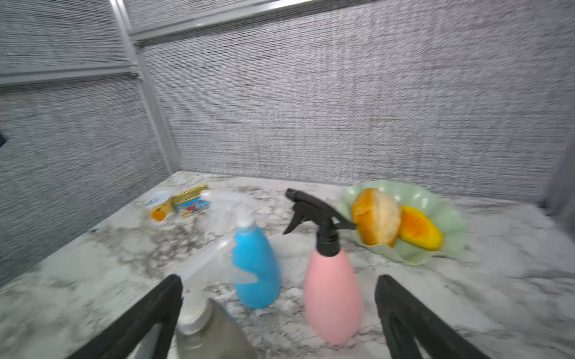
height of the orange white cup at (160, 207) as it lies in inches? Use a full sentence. The orange white cup at (160, 207) stands 2.6 inches high.
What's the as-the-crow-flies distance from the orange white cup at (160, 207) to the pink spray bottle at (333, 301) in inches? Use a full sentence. The distance from the orange white cup at (160, 207) to the pink spray bottle at (333, 301) is 19.1 inches.
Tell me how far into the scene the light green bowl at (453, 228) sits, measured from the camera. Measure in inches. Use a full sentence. The light green bowl at (453, 228) lies at roughly 14.8 inches from the camera.
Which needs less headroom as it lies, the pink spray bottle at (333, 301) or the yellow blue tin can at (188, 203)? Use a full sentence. The one that's less tall is the yellow blue tin can.
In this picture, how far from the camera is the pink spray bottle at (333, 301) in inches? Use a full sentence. The distance from the camera to the pink spray bottle at (333, 301) is 10.4 inches.
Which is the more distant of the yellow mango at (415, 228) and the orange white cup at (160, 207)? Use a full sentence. When the yellow mango at (415, 228) and the orange white cup at (160, 207) are compared by camera distance, the farther is the orange white cup.
